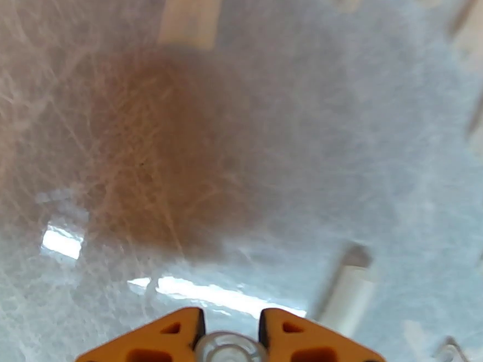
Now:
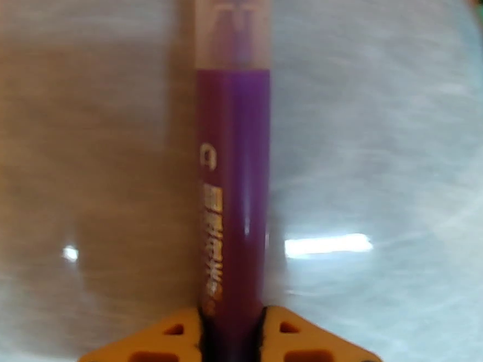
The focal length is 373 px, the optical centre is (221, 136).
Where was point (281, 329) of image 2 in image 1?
on the gripper
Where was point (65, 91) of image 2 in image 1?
[468, 293]
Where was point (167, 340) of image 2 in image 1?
on the gripper
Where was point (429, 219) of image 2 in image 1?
out of view
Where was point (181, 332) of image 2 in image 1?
on the gripper
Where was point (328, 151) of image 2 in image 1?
out of view
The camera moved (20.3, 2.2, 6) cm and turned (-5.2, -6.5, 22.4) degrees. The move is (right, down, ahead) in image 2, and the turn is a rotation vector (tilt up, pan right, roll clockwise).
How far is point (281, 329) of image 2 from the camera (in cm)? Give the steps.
In image 1: it moves with the camera, so can't triangulate
Depth: about 7.7 cm
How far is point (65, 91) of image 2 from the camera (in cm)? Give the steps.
In image 1: (468, 293)
Lens distortion: too large to triangulate
Depth: about 7.6 cm
